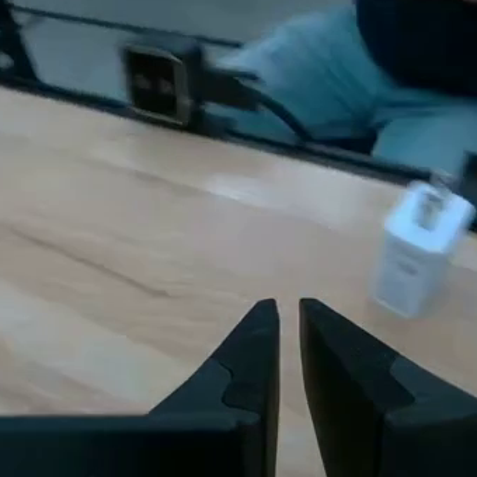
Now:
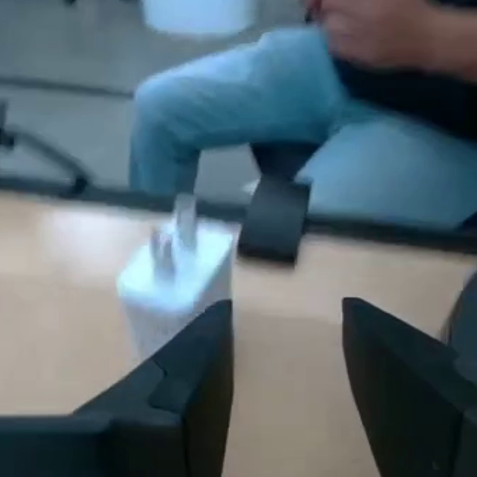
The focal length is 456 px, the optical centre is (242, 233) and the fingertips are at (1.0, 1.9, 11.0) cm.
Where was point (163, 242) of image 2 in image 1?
[424, 201]
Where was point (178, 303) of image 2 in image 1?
[434, 249]
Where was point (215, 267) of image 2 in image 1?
[457, 226]
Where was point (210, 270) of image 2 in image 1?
[455, 228]
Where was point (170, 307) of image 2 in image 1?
[428, 251]
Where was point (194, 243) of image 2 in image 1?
[447, 204]
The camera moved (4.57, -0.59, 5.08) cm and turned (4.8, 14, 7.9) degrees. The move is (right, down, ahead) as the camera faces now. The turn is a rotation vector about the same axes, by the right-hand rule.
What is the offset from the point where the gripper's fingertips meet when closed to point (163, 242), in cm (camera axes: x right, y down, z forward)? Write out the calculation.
Same point in image 1: (424, 201)
Lens distortion: small
With the camera's turn undone = (424, 201) rotated by (-4.8, -14, -7.9) degrees = (301, 224)
Disparity in x = 301 - 163 = 138 px
Pixels from centre = 301 - 242 = 59 px
Depth = (focal length · move right - pixels from centre · move ahead) / disparity = (456 · 4.57 - 59 · 5.08) / 138 = (2083.92 - 299.72) / 138 = 1784.2 / 138 = 12.9 cm
Right of the camera = (x - centre x) · depth / focal length = (163 - 242) · 12.9 / 456 = -2.2 cm
Down from the camera = (y - centre y) · depth / focal length = (242 - 233) · 12.9 / 456 = 0.3 cm
Offset = (right, down, depth) - fingertips = (-2.2, 0.3, 12.9) - (1.0, 1.9, 11.0) = (-3.2, -1.6, 1.9) cm
Between the fingers? no
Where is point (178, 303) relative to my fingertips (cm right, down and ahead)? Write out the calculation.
Same point in image 1: (434, 249)
Lens distortion: small
With the camera's turn undone = (434, 249) rotated by (-4.8, -14, -7.9) degrees = (317, 268)
Disparity in x = 317 - 178 = 139 px
Pixels from centre = 317 - 242 = 75 px
Depth = (focal length · move right - pixels from centre · move ahead) / disparity = (456 · 4.57 - 75 · 5.08) / 139 = (2083.92 - 381) / 139 = 1702.92 / 139 = 12.3 cm
Right of the camera = (x - centre x) · depth / focal length = (178 - 242) · 12.3 / 456 = -1.7 cm
Down from the camera = (y - centre y) · depth / focal length = (303 - 233) · 12.3 / 456 = 1.9 cm
Offset = (right, down, depth) - fingertips = (-1.7, 1.9, 12.3) - (1.0, 1.9, 11.0) = (-2.7, 0.0, 1.3) cm
Between the fingers? maybe
